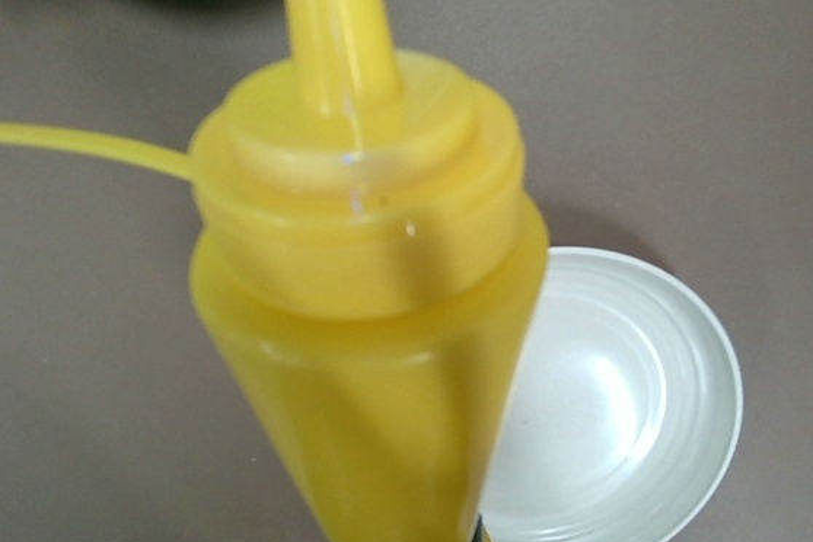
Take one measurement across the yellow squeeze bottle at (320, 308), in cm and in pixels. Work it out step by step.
True span ≈ 14.7 cm
Edge pixels: (191, 274), (516, 360)
Apparent span = √((516 − 191)² + (360 − 274)²) = 336 px
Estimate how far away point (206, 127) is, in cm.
23.9
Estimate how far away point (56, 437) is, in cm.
29.4
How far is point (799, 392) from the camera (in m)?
0.321
